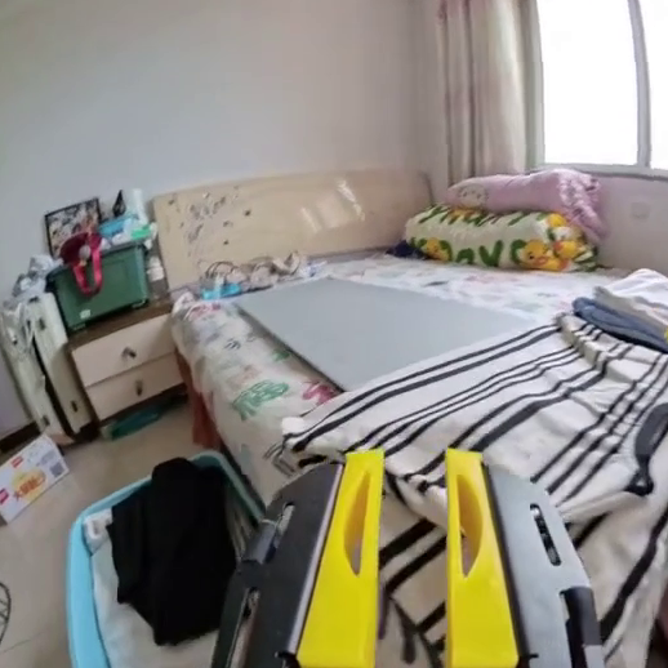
Ranking pixel (217, 250) and pixel (119, 615) by distance from the camera, which comes out farther? Answer: pixel (217, 250)
Along the viewing direction, how far away is pixel (254, 304)? Answer: around 6 ft
Judging by depth only, is pixel (535, 284) nearer to the viewer than pixel (143, 391)? Answer: yes
What's the depth of pixel (219, 543) in this frame? Answer: around 2 ft
From the camera, how far is pixel (259, 165)? Answer: around 10 ft
